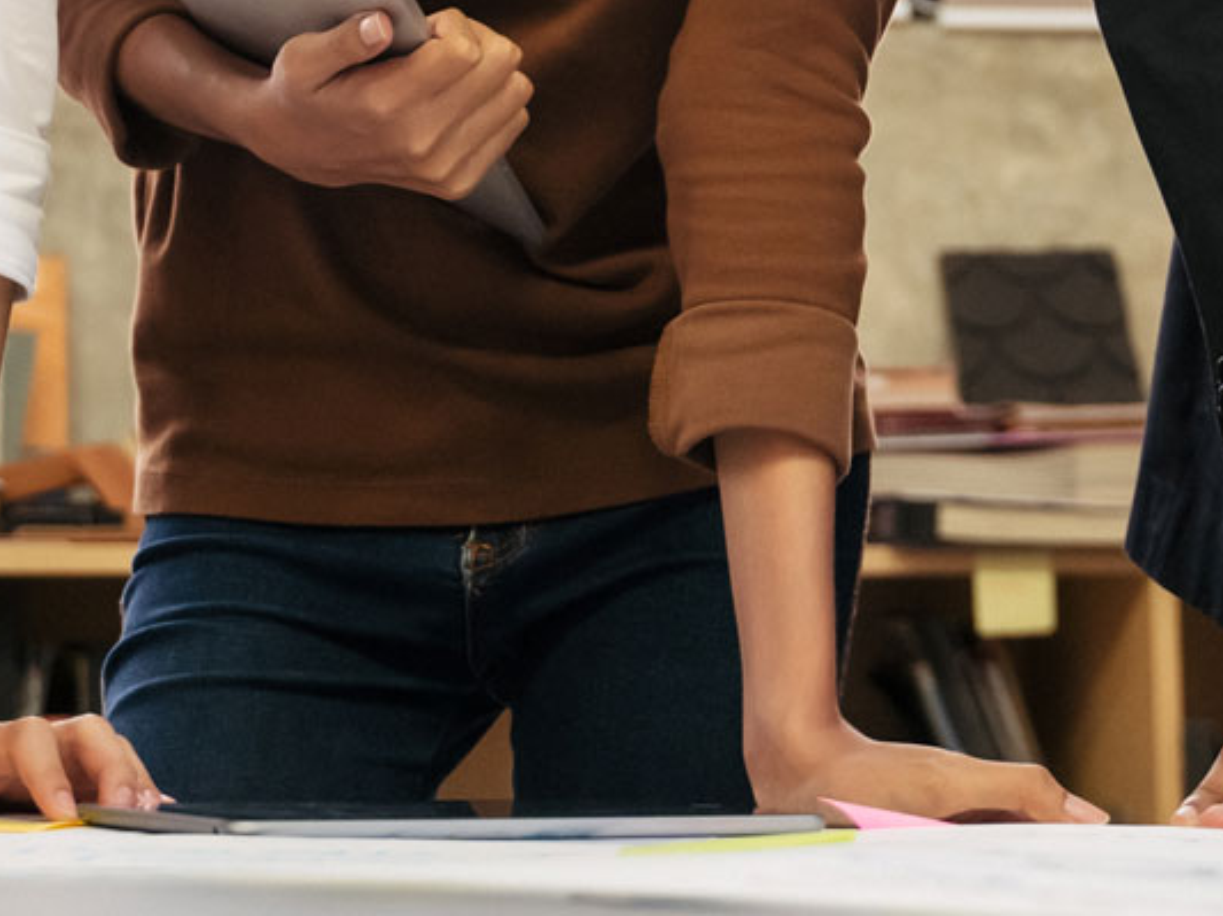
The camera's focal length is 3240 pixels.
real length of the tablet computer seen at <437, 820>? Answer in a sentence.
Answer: The real-world length of the tablet computer seen at <437, 820> comes to approximately 0.8 ft.
